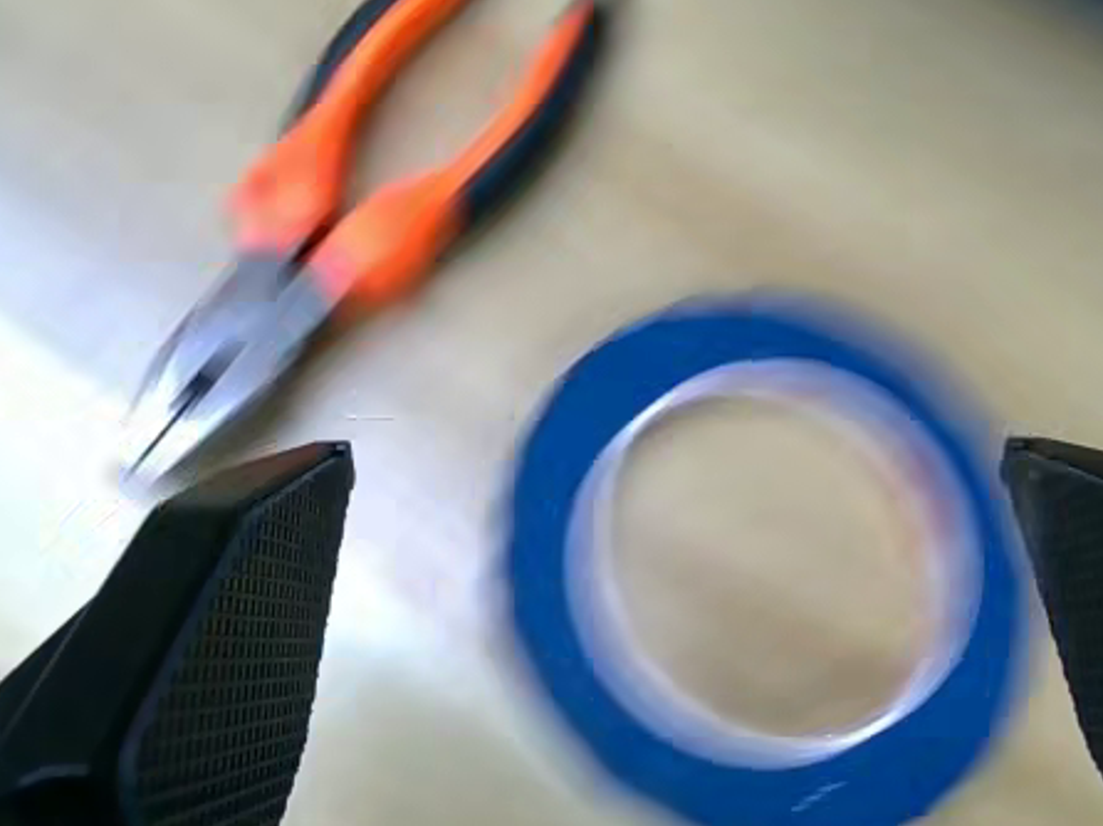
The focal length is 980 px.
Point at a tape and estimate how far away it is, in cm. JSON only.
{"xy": [809, 795], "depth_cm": 19.1}
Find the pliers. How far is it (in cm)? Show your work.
Pixel: (315, 263)
Edges: (263, 153), (433, 264)
Size in the image = sqrt((433 - 263)^2 + (264 - 153)^2) = 203 px
Actual size ≈ 4.2 cm
Depth = focal length * actual size / size in the image = 980 * 4.2 / 203 = 20.3 cm
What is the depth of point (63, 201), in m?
0.202
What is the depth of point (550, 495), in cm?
20.2
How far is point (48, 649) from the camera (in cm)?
6.4
